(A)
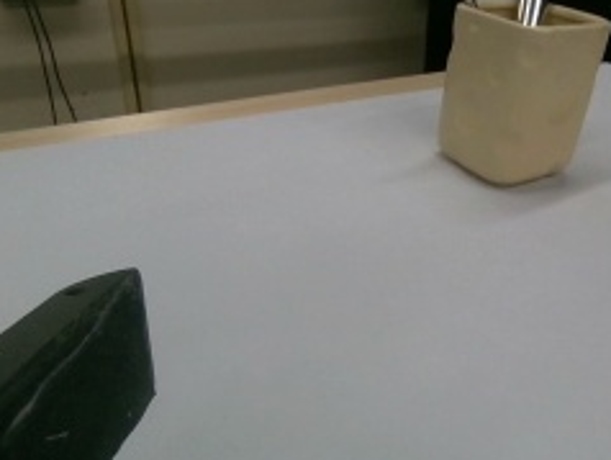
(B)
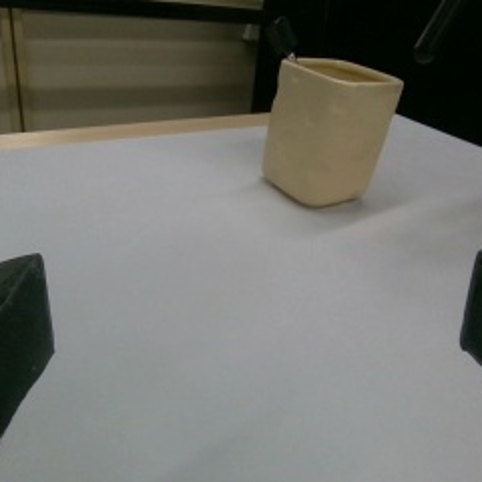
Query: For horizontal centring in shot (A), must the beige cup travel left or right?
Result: left
